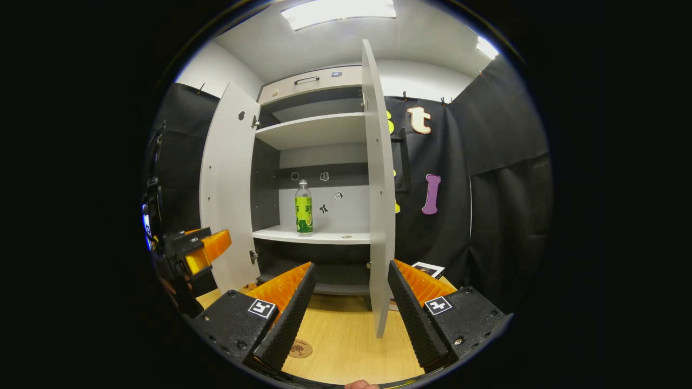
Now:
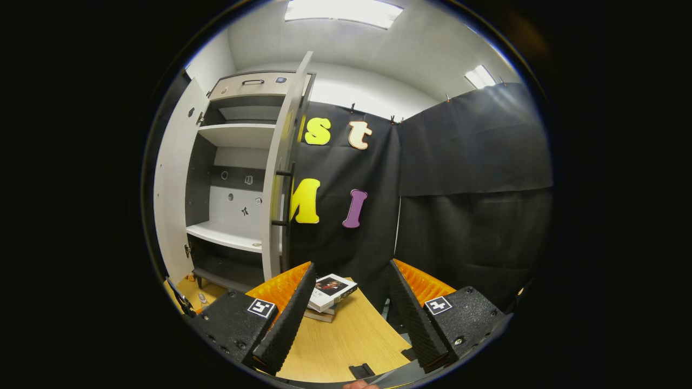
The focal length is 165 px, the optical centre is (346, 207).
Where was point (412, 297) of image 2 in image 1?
on the gripper
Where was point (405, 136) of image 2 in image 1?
[459, 115]
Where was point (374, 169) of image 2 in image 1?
[442, 151]
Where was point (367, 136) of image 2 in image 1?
[427, 121]
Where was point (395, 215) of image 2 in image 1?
[468, 196]
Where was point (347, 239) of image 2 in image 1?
[428, 225]
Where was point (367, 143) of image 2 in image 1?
[430, 127]
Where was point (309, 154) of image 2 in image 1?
hidden
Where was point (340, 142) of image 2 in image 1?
[404, 130]
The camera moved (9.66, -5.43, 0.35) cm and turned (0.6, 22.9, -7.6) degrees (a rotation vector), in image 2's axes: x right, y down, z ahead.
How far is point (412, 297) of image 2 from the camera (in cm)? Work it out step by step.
Same point in image 1: it moves with the camera, so can't triangulate
Estimated depth ≈ 8.1 cm
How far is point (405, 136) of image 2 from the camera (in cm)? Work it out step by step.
Same point in image 1: (459, 115)
Lens distortion: too large to triangulate
Estimated depth ≈ 108.6 cm
